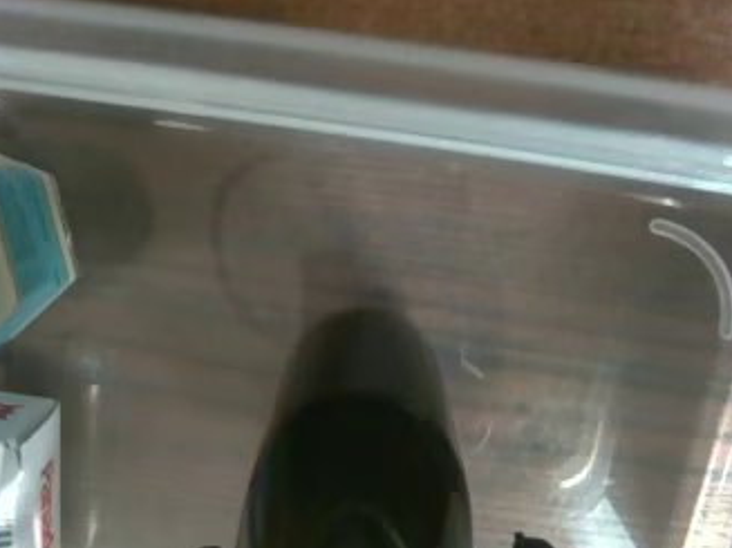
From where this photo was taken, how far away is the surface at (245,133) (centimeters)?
Looks like 15.8 cm.
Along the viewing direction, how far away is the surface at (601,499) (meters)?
The camera is 0.170 m from the surface at (601,499).
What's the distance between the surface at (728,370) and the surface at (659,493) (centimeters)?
3.3 cm
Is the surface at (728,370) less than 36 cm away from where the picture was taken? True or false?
True.
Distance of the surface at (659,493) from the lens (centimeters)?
Its depth is about 16.9 cm.
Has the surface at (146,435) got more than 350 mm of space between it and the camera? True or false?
False.
